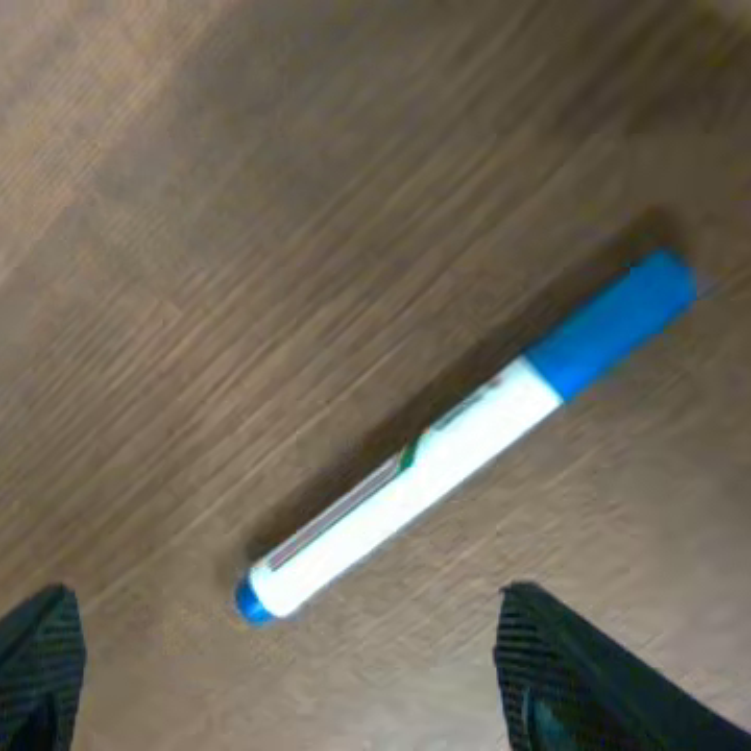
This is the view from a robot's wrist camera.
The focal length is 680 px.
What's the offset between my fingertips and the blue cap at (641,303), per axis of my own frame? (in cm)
right: 7.9cm, up: 1.9cm, forward: 7.6cm
